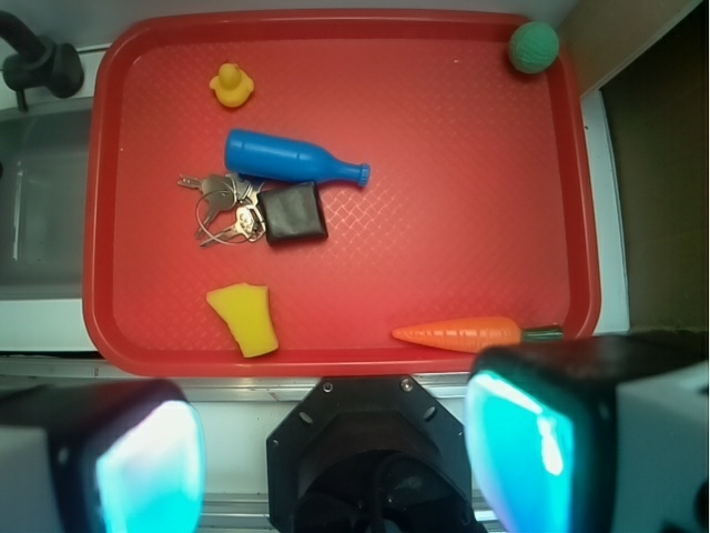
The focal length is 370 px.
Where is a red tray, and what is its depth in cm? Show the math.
Position in the image: (466, 223)
Edges: (87, 193), (590, 193)
Size in the image = 590 − 87 = 503 px
Actual size ≈ 42.1 cm
Distance from the camera = focal length × actual size / size in the image = 370 × 42.1 / 503 = 31.0 cm
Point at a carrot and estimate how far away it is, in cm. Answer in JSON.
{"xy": [462, 332], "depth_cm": 27.9}
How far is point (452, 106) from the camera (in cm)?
31.6
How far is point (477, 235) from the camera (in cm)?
30.5
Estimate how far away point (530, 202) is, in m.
0.309
